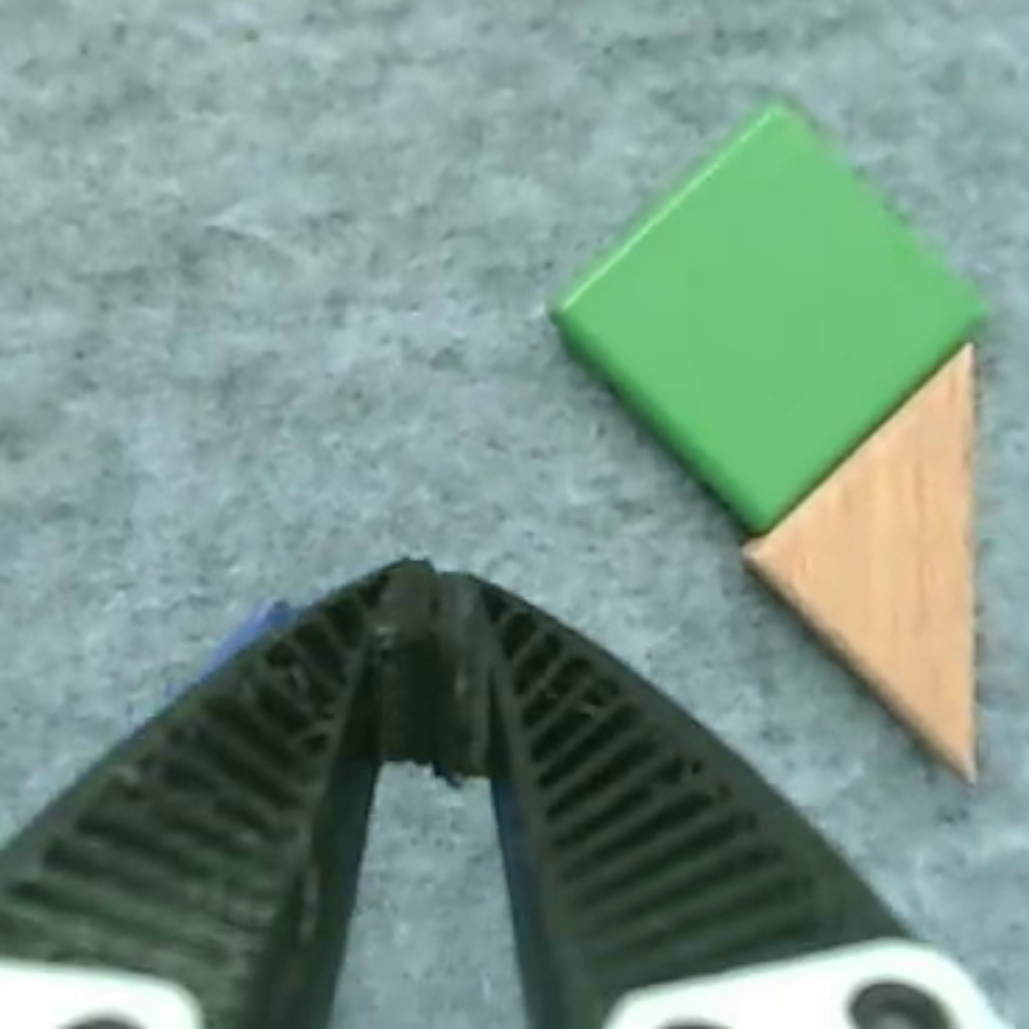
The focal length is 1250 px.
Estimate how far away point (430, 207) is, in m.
0.149
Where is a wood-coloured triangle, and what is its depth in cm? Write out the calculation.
Position in the image: (899, 573)
Edge pixels: (751, 563), (974, 561)
Size in pixels = sqrt((974 - 751)^2 + (563 - 561)^2) = 223 px
Actual size: about 2.4 cm
Distance from the camera = focal length * actual size / size in pixels = 1250 * 2.4 / 223 = 13.5 cm
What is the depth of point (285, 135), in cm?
14.9
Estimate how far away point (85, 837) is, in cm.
8.8
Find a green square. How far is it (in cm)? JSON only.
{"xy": [771, 308], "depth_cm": 14.0}
